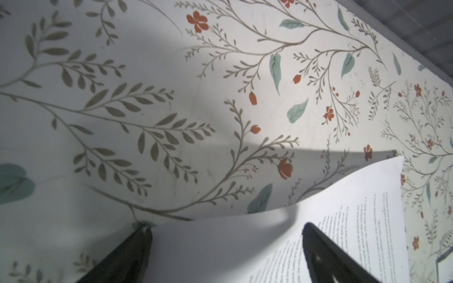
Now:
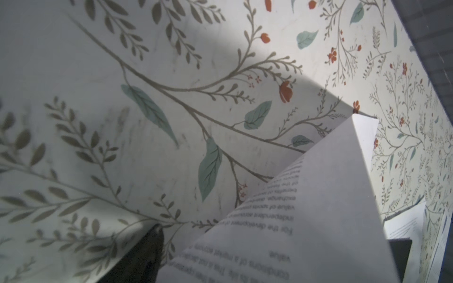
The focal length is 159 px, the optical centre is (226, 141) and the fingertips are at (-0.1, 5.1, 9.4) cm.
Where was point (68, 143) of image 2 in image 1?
out of view
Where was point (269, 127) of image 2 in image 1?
[274, 209]
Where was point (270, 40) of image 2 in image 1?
[261, 129]
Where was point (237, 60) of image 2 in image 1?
[231, 160]
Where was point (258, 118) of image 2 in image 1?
[261, 204]
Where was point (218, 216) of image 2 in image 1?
out of view
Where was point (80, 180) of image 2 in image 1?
out of view
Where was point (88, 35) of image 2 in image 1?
[101, 193]
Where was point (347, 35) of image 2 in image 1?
[341, 88]
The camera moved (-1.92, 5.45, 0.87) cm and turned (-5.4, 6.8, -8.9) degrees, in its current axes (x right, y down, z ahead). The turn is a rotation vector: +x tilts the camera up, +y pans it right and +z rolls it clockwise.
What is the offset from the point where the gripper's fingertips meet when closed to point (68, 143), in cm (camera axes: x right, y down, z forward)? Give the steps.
Same point in image 1: out of view, so can't triangulate
Depth by eye ~ 7.5 cm
Right of the camera = (x - centre x) * depth / focal length = (68 - 226) * 7.5 / 159 = -7.5 cm
Down from the camera = (y - centre y) * depth / focal length = (143 - 141) * 7.5 / 159 = 0.1 cm
From the fingertips = (right, down, depth) - fingertips = (-7.5, 0.1, 7.5) - (-0.1, 5.1, 9.4) = (-7.4, -5.0, -1.9) cm
Would the fingertips close on that exact spot? no
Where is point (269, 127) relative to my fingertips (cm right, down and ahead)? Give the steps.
Same point in image 1: (274, 209)
Lens distortion: small
With the camera's turn undone = (274, 209) rotated by (5.4, -6.8, 8.9) degrees = (244, 195)
Disparity in y = 195 - 127 = 68 px
Pixels from centre = 195 - 141 = 54 px
Depth = (focal length * move down - pixels from centre * move ahead) / disparity = (159 * 5.45 - 54 * 0.87) / 68 = (866.55 - 46.98) / 68 = 819.57 / 68 = 12.1 cm
Right of the camera = (x - centre x) * depth / focal length = (269 - 226) * 12.1 / 159 = 3.3 cm
Down from the camera = (y - centre y) * depth / focal length = (127 - 141) * 12.1 / 159 = -1.1 cm
From the fingertips = (right, down, depth) - fingertips = (3.3, -1.1, 12.1) - (-0.1, 5.1, 9.4) = (3.4, -6.2, 2.7) cm
Would the fingertips close on that exact spot? no
